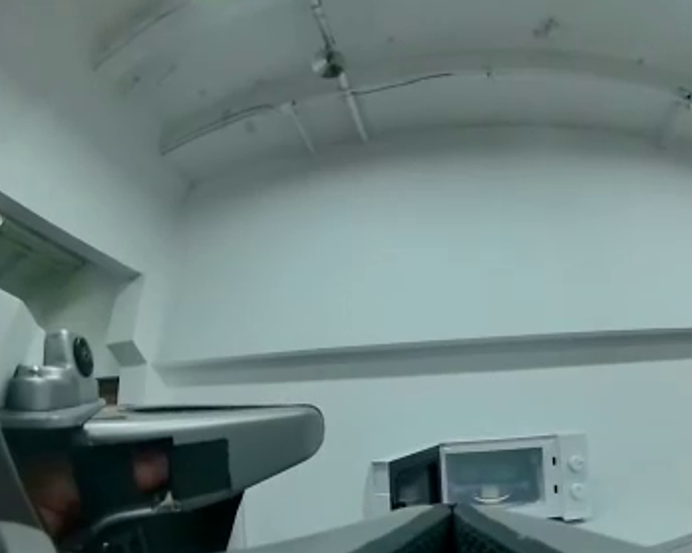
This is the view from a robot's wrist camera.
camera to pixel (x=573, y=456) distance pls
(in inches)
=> 19.8 in
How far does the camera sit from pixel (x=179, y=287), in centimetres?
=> 236.1 cm
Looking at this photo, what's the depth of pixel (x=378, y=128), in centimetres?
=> 225.4 cm
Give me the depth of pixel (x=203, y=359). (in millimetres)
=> 1975 mm
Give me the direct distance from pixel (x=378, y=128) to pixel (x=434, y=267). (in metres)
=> 1.247 m
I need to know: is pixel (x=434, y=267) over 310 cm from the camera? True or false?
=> false
